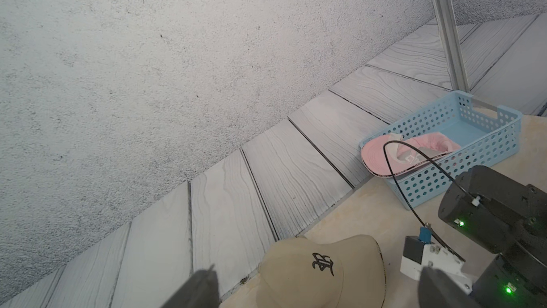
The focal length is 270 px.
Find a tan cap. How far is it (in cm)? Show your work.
Pixel: (316, 280)
Edge pixels: (255, 294), (386, 275)
Size in the image = √((386 − 255)² + (294 − 275)²) = 132 px
Real size ≈ 21.4 cm
Distance = focal length × real size ÷ size in the image = 270 × 21.4 ÷ 132 = 43.8 cm
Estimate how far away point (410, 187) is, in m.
0.530
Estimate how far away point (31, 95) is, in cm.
55.8
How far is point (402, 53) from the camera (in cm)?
89.2
